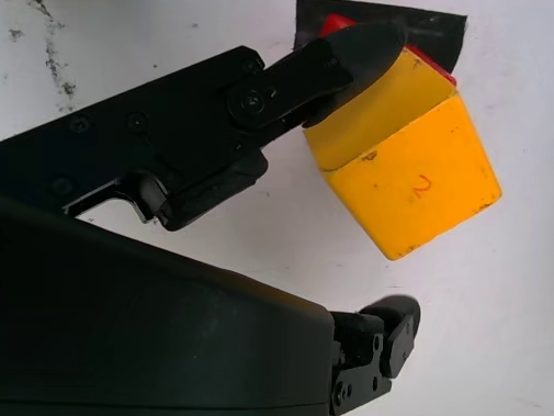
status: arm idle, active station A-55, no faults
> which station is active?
A-55
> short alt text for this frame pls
Black gripper beside a yellow block
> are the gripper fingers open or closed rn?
The gripper fingers are open, spread well apart.
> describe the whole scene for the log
A black robot gripper reaches in from the left over a white, slightly scuffed surface. A yellow-orange block with a red number 2 on it sits near the upper right, partly behind one fingertip. Something red and a flat black patch show behind the block.
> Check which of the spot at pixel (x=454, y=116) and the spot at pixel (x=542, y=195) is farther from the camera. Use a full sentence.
Of the spot at pixel (x=454, y=116) and the spot at pixel (x=542, y=195), the one sitting further away is the spot at pixel (x=542, y=195).
